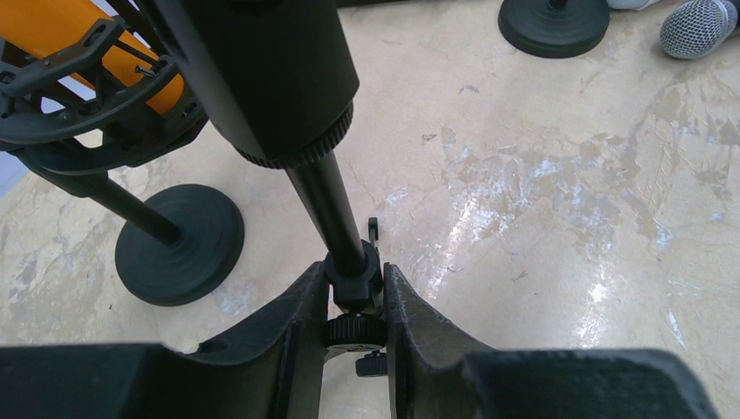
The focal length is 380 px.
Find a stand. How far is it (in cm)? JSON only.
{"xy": [551, 28], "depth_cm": 37.6}
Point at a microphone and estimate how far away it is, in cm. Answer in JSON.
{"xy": [700, 24], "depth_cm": 32.6}
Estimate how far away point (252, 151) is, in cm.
7.8
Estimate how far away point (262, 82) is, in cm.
6.6
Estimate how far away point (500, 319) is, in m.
0.28
